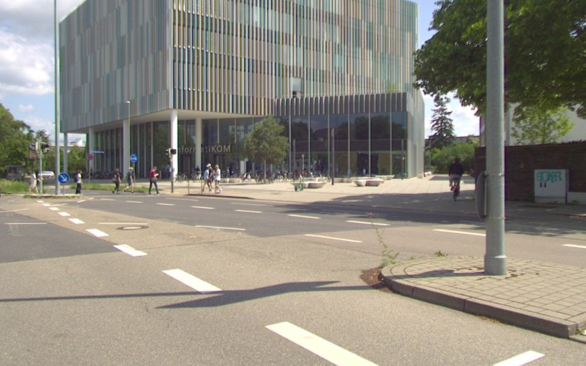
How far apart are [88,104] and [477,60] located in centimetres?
6950

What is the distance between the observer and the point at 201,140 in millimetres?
68329

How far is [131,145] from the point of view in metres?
76.1

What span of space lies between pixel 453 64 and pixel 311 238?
37.3ft

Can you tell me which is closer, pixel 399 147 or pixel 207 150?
pixel 399 147

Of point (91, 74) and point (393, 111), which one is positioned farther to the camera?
point (91, 74)

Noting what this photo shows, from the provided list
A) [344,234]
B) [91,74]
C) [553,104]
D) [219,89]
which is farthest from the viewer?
[91,74]

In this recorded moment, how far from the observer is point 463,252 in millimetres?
8712

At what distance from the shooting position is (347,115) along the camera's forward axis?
62.7m

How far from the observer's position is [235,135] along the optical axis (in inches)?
2631

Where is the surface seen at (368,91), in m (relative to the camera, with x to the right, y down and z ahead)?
(11.32, -13.40, 77.09)

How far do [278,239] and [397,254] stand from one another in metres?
2.68

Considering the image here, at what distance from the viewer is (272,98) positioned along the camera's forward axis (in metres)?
65.2

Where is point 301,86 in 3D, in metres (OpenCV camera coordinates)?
(1.01, -12.71, 68.98)

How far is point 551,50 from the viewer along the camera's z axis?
1558 cm

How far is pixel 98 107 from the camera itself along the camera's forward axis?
73.7 m

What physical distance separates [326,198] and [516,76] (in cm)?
1471

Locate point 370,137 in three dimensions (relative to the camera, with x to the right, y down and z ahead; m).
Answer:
(9.26, -5.30, 62.06)

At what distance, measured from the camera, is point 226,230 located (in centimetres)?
1220

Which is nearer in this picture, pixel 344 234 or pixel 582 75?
pixel 344 234

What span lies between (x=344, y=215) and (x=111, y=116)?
59.1 meters

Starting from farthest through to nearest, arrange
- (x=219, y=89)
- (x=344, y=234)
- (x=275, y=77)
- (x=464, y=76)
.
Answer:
(x=275, y=77), (x=219, y=89), (x=464, y=76), (x=344, y=234)

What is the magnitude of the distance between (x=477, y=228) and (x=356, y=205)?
1118 centimetres
